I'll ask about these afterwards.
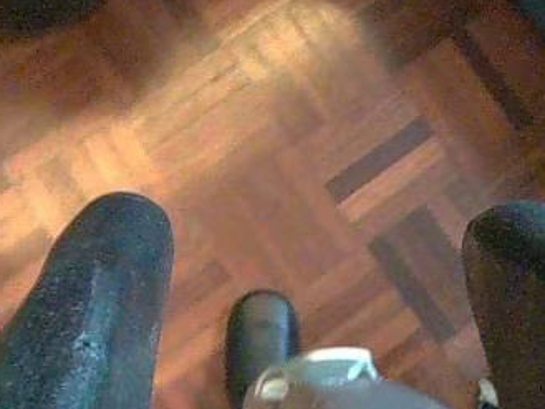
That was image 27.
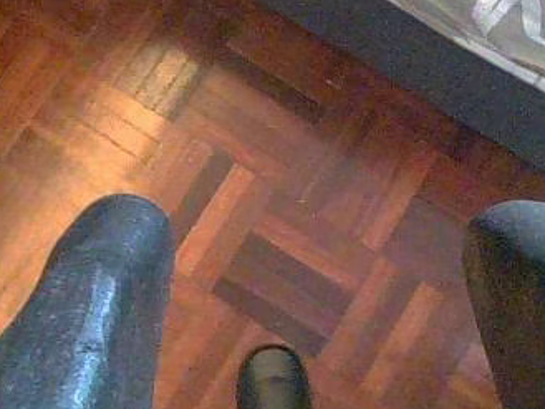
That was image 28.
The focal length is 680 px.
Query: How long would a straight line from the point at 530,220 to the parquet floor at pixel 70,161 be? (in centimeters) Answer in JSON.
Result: {"result_cm": 63.7}
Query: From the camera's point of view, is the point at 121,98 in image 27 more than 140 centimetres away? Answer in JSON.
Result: {"result": false}
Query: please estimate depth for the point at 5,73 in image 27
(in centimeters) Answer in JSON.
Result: {"result_cm": 66.3}
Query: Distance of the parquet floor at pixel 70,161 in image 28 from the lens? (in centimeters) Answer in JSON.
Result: {"result_cm": 67.8}
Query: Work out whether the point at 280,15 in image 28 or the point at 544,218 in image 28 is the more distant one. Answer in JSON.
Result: {"result": "point at 280,15 in image 28"}
